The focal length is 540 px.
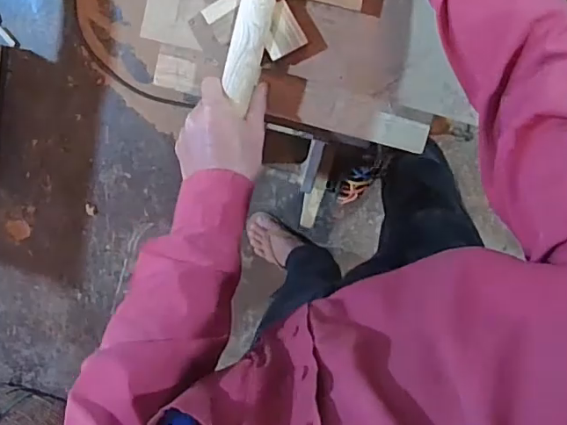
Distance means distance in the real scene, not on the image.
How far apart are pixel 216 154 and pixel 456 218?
1.189 ft

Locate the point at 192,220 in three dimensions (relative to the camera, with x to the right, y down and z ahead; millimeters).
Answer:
(-89, 8, 533)

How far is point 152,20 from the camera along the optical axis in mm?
590

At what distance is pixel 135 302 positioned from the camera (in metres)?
0.475

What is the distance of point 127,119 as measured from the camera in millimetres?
1473

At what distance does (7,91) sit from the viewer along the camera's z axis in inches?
58.41

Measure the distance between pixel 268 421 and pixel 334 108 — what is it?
0.385 m

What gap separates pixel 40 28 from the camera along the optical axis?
140.6 centimetres

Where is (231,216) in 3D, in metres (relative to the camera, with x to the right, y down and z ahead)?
(-0.052, 0.004, 0.543)

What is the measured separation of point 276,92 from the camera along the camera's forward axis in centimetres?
62.9

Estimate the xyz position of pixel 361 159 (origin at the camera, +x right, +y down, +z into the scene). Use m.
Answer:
(0.122, -0.081, 0.842)

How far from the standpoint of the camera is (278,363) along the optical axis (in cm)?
43.6

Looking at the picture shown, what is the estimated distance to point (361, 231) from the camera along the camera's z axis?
1.531 metres

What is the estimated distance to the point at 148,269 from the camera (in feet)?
1.644
